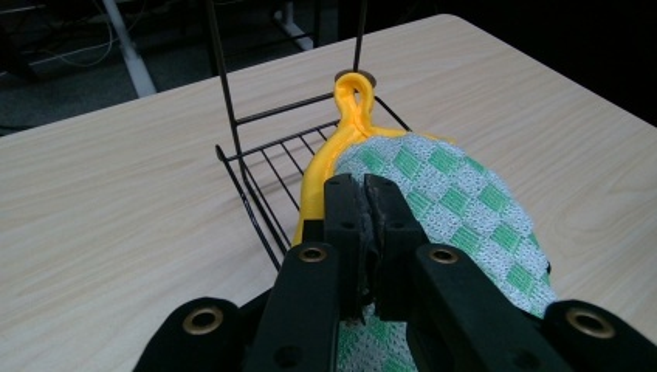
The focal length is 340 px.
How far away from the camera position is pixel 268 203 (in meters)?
0.28

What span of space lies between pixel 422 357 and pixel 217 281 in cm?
19.6

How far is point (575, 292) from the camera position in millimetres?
244

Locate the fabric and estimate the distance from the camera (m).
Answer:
(456, 205), 0.139 m

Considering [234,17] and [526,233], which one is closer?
[526,233]

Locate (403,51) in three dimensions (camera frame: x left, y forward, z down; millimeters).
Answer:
(-103, 451, -180)

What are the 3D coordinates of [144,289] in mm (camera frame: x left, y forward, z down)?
(126, 231, 72)

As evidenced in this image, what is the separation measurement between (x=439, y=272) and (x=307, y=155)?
257 millimetres

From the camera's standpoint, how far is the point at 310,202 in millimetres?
132

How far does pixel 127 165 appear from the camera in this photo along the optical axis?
30.1 cm

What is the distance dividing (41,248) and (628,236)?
467mm

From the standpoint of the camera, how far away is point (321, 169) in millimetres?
148

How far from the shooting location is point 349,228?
8.5 centimetres

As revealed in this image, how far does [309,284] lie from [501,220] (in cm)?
10.6

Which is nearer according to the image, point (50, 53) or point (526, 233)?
point (526, 233)

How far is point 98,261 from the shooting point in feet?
0.80

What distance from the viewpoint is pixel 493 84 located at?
0.41m

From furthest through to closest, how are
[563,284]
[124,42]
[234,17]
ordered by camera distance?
[234,17], [124,42], [563,284]
